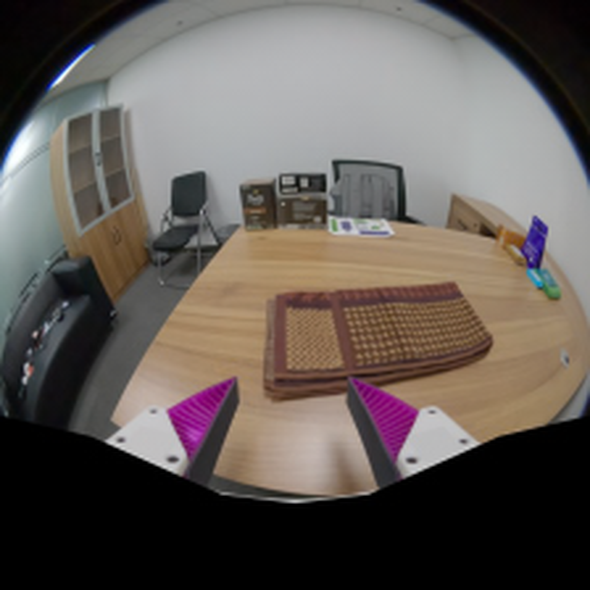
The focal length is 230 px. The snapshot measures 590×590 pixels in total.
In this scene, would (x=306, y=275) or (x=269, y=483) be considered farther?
(x=306, y=275)

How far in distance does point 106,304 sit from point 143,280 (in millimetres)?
665

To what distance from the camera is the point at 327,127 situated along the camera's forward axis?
134.3 cm

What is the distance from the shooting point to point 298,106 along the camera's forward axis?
125.3 cm

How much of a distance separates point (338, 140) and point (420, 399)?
1.716m

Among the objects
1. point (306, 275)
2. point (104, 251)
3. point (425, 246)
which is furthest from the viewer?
point (104, 251)

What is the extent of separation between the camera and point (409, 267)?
484 millimetres

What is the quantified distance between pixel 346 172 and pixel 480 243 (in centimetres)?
78.9

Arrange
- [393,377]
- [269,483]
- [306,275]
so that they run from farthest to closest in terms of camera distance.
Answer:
[306,275]
[393,377]
[269,483]

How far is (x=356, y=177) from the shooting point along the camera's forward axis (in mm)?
1019

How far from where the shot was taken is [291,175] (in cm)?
56.6

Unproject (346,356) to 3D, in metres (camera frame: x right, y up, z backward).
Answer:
(0.068, -0.083, -0.294)

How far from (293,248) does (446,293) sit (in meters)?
0.369

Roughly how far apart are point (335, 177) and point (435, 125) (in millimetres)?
1115

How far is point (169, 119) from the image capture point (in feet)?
4.287

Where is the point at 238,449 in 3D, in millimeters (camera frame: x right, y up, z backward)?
(-65, -178, -214)

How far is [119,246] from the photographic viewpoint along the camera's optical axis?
1.628m

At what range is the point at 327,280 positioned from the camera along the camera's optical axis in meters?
0.459

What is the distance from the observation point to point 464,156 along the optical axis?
1.224 metres

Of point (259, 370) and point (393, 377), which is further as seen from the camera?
point (259, 370)

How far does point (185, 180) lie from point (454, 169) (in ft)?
7.423

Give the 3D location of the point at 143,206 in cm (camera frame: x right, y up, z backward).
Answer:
(-155.1, 89.2, -184.6)

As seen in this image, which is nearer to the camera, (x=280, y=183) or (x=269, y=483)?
(x=269, y=483)
